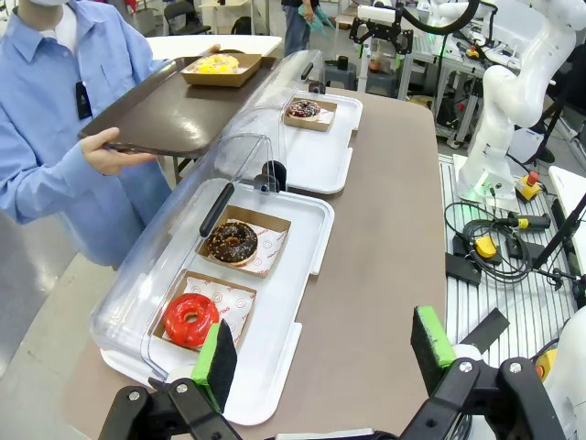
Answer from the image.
Question: I want to know how far the spot at pixel column 373, row 127 is from the camera.
A: 47cm B: 93cm
Answer: B: 93cm

Question: I'm trying to tell which is farther from the camera, the spot at pixel column 108, row 333 or the spot at pixel column 244, row 164.
A: the spot at pixel column 244, row 164 B: the spot at pixel column 108, row 333
Answer: A: the spot at pixel column 244, row 164

Question: From the camera's point of view, which is nearer: the spot at pixel column 397, row 16 or the spot at pixel column 524, row 95?
A: the spot at pixel column 524, row 95 B: the spot at pixel column 397, row 16
Answer: B: the spot at pixel column 397, row 16

Question: Could you estimate how far the spot at pixel column 201, row 167 is from the camera?
A: 32cm B: 52cm
Answer: B: 52cm

Question: camera to the spot at pixel column 89, row 22 distance pls
A: 9cm B: 20cm C: 4cm D: 45cm
Answer: D: 45cm

Question: How far do you reckon the spot at pixel column 373, row 127 is from the spot at pixel column 201, row 167?
A: 59cm B: 120cm C: 84cm D: 42cm
Answer: A: 59cm

